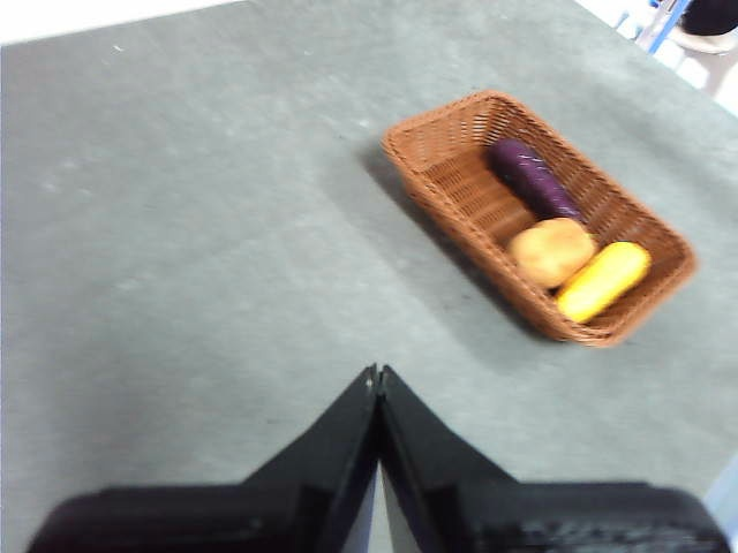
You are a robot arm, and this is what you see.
I wonder if the potato at <552, 252> is further away from the camera than the surface at <343, 453>. Return a boolean. True
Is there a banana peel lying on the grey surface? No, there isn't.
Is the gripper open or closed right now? The gripper looks closed, with its fingertips together.
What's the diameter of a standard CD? 12 cm
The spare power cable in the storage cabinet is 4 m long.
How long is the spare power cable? 4 m
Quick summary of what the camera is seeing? A brown woven basket holding a few food-like items sits on a grey surface, with dark gripper fingers at the bottom of the frame.
